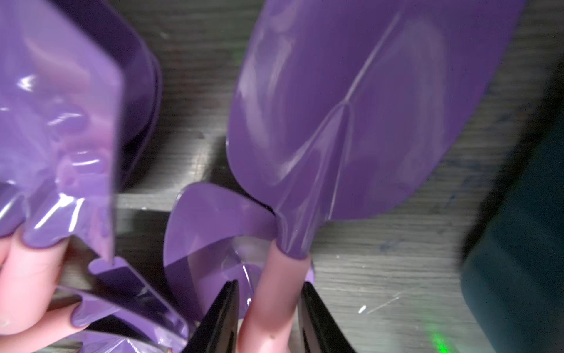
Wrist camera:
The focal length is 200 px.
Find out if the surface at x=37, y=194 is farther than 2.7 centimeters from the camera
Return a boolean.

true

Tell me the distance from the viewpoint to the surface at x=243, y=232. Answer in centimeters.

9.0 centimeters

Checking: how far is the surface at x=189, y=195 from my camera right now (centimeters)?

8.4 centimeters

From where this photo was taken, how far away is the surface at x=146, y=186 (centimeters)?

8.7 centimeters

